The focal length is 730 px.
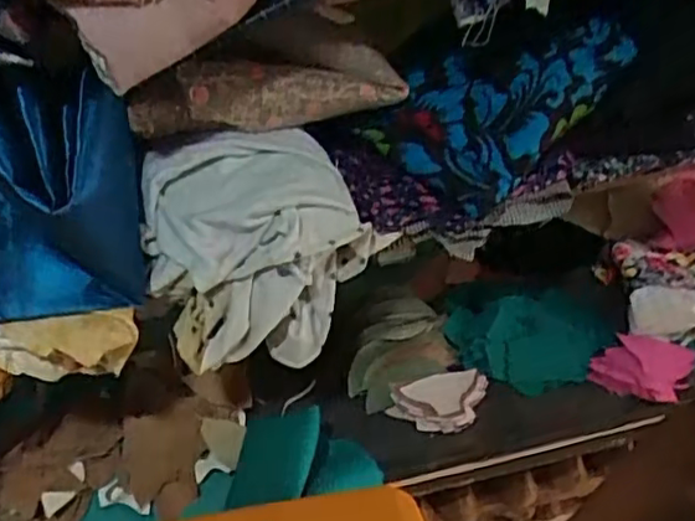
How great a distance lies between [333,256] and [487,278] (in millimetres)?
392

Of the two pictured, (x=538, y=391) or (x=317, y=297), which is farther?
(x=538, y=391)

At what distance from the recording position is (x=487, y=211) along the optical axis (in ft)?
2.084

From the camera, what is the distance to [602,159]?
0.704 m

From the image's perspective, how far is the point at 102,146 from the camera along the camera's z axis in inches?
22.84

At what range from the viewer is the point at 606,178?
2.337ft

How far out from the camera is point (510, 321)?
86.9cm

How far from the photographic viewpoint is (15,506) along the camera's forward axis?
2.414ft

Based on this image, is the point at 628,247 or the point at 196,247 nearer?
the point at 196,247

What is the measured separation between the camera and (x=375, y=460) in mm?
771

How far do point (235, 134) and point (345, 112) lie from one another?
0.352 feet

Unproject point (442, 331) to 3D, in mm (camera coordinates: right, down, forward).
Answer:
(112, 84, 861)

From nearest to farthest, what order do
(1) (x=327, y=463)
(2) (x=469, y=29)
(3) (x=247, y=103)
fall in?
(2) (x=469, y=29) < (3) (x=247, y=103) < (1) (x=327, y=463)

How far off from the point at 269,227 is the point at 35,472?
0.403 meters

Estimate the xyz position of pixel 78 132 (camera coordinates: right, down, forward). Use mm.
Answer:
(-209, -100, 561)

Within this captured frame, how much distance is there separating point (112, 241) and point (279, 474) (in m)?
0.304

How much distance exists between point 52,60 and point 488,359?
546 millimetres

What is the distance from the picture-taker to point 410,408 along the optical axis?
79.9cm

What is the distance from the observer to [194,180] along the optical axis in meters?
0.620

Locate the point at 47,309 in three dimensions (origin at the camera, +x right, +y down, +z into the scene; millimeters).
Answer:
(-244, 40, 584)

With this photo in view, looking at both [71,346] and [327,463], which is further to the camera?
[327,463]

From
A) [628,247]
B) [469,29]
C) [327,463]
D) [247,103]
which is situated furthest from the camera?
[628,247]

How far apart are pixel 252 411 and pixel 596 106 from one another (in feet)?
1.562
